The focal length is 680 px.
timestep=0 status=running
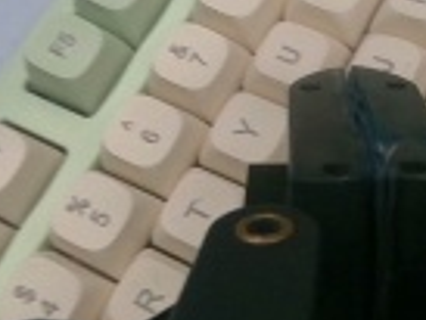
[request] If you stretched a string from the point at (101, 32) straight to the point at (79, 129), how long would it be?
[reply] Approx. 0.021 m.
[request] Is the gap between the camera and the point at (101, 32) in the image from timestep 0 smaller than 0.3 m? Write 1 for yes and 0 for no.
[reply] 1
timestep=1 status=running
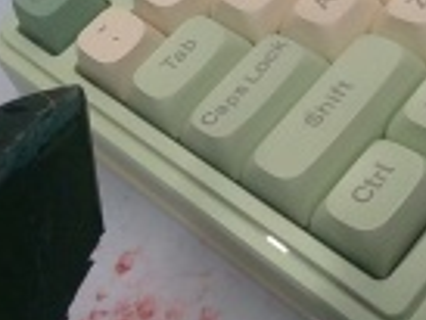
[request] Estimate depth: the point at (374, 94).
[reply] Approx. 0.127 m.
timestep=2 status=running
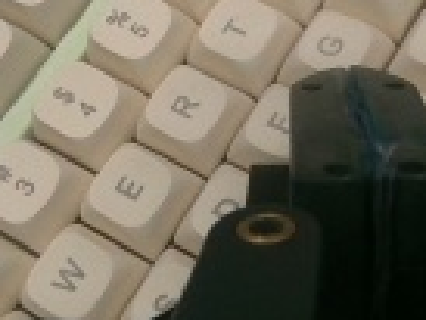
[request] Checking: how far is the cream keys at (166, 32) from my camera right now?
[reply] Approx. 0.136 m.
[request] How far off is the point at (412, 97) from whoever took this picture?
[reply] Approx. 0.099 m.
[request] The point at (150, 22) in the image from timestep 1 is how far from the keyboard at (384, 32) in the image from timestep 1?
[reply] Approx. 0.057 m.
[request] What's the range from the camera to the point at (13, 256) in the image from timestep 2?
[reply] Approx. 0.127 m.
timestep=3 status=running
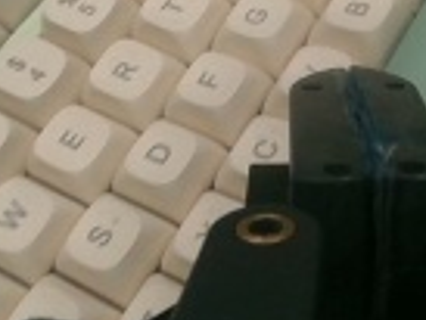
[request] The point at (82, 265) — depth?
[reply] Approx. 0.125 m.
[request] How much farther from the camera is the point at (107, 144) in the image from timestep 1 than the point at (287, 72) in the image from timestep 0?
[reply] 0.023 m.
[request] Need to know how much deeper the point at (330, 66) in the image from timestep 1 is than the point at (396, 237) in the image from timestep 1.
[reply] Approx. 0.021 m.
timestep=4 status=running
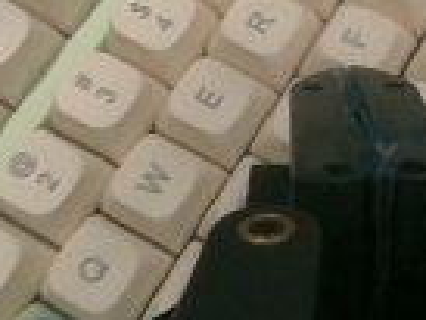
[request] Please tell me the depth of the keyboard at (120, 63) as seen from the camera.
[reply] Approx. 0.132 m.
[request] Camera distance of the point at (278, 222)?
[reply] Approx. 0.080 m.
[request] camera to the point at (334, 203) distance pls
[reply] Approx. 0.083 m.
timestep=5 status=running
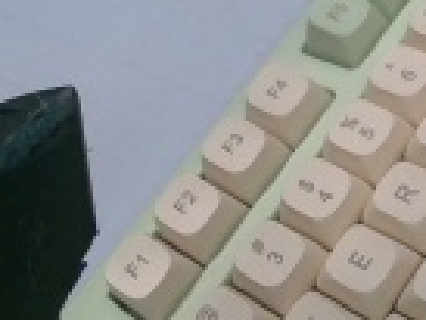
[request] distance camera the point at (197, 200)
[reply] Approx. 0.168 m.
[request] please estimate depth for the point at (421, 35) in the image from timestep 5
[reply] Approx. 0.167 m.
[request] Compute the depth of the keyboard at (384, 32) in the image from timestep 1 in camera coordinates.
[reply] Approx. 0.137 m.
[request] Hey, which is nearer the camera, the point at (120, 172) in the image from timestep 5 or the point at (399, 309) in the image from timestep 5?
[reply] The point at (399, 309) in the image from timestep 5.
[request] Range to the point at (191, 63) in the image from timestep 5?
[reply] Approx. 0.264 m.
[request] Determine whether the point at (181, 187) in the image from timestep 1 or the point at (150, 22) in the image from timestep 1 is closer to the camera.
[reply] The point at (181, 187) in the image from timestep 1.
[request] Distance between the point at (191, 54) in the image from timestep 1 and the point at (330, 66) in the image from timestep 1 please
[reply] Approx. 0.033 m.
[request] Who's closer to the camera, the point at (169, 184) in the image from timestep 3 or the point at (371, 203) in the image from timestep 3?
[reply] The point at (371, 203) in the image from timestep 3.
